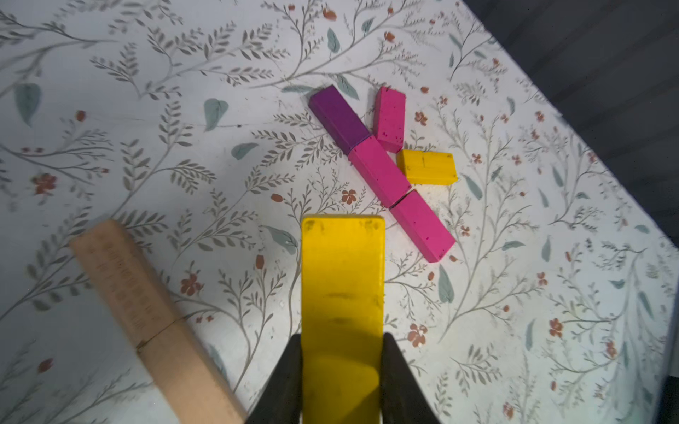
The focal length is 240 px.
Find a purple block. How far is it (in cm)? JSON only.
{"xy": [343, 124], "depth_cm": 21.5}
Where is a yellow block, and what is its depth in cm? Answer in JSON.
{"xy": [343, 240], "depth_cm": 7.9}
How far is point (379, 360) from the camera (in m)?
0.077
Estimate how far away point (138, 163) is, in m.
0.174
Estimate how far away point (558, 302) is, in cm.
25.3
